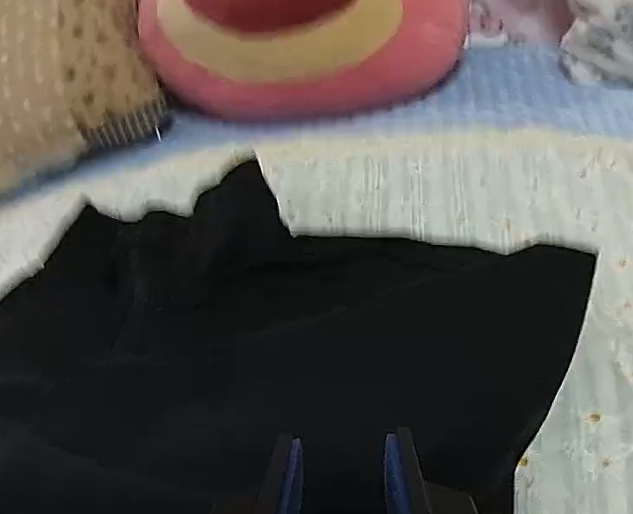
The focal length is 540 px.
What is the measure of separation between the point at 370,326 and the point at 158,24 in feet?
1.30

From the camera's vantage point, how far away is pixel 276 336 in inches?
11.69

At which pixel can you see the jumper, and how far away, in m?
(217, 341), 0.306 m

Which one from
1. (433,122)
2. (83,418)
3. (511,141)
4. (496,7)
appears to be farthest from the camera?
(496,7)

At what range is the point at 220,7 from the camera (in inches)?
17.96

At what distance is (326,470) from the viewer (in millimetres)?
228

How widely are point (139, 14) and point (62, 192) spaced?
214mm

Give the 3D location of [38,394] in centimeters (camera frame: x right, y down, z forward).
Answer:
(-17.8, 8.3, 30.1)

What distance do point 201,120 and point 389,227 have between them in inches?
11.96

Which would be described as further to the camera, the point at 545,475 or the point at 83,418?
the point at 83,418

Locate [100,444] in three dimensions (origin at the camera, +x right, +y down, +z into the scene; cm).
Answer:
(-12.1, 10.0, 26.7)

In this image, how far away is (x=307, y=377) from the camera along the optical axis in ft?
0.89

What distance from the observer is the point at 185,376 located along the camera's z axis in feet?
0.96

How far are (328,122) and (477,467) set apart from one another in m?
0.37

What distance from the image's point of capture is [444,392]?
0.24 metres

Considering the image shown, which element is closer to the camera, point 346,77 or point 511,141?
point 511,141

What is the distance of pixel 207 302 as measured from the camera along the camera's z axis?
0.34 m

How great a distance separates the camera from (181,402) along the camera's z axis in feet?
0.92
